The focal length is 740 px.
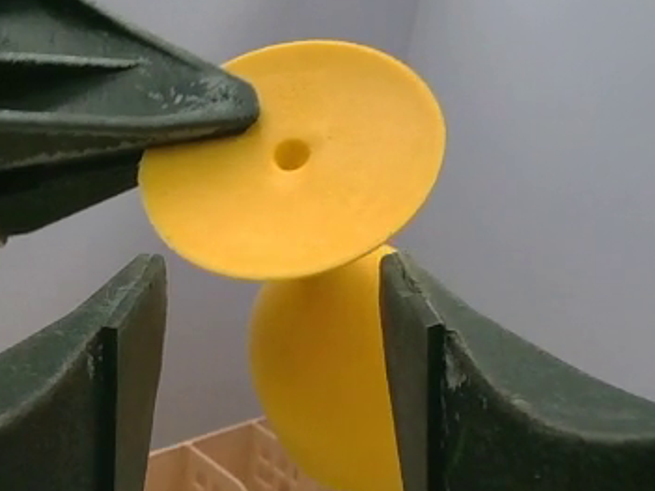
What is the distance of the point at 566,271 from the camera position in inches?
28.72

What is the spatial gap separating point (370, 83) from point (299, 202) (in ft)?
0.13

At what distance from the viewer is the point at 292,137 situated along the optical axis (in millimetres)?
182

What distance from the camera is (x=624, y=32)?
66.1 centimetres

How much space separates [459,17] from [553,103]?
163mm

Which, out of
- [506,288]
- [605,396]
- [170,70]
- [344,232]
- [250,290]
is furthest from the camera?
[250,290]

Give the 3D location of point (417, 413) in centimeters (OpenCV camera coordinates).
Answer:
(1.3, 2.5, 11.5)

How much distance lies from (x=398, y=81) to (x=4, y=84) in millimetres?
100

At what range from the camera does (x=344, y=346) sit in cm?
19.6

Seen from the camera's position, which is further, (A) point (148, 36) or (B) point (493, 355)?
(A) point (148, 36)

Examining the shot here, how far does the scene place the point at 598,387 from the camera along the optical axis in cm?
8.5

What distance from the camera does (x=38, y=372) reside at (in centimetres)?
8.5

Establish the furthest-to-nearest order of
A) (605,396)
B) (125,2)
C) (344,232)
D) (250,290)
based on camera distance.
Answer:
(250,290)
(125,2)
(344,232)
(605,396)

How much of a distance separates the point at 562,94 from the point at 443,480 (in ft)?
2.24

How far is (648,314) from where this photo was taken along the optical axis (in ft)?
2.18

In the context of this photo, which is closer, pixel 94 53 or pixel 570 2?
pixel 94 53

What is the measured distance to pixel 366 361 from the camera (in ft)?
0.64

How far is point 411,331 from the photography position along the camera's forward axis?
0.12m

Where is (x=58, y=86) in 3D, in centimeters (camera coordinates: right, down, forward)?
(-6.9, -4.1, 18.2)

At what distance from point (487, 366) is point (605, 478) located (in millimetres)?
39

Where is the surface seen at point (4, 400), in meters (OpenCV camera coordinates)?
(-0.033, 0.016, 0.074)

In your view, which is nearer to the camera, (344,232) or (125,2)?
(344,232)

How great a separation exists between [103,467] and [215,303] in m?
0.77
